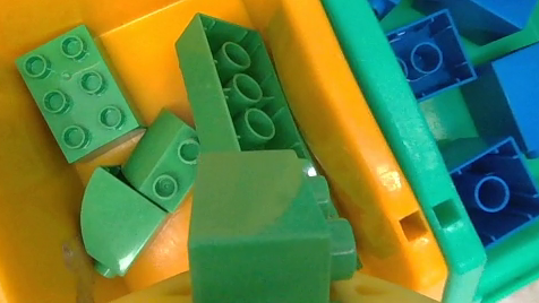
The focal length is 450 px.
Scanning the photo from its left edge to its right, does the centre come after or before the green legos?
After
If the held green lego seen at (258, 268) and the green legos swapped places, which one would move leftward in the picture, the held green lego seen at (258, 268) or the green legos?
The held green lego
If the robot must leave behind whichever item appears nearer the bottom of the photo, which of the held green lego seen at (258, 268) or the green legos does it take?
The green legos
If the green legos gets picked up only if it is not farther from the camera than the held green lego seen at (258, 268), does the green legos get picked up?
No
If this photo were rotated 180 degrees, which would then sit nearer the top edge, the held green lego seen at (258, 268) or the green legos?
The held green lego
